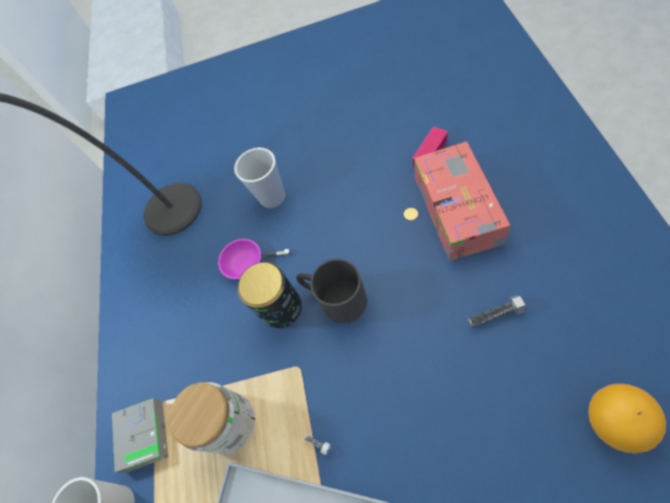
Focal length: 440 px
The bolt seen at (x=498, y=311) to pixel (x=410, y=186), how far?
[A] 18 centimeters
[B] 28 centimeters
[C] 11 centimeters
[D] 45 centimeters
B
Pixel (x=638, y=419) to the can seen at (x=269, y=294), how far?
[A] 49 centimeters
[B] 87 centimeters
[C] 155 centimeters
A
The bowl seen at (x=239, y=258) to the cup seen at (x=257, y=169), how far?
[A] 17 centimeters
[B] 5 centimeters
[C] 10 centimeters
A
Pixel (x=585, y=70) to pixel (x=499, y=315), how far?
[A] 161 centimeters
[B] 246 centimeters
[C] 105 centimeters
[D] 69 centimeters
A
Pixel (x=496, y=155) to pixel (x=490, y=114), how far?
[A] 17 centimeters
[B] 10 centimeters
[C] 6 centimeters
B
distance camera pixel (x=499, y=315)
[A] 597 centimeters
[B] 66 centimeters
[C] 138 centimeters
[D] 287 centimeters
B
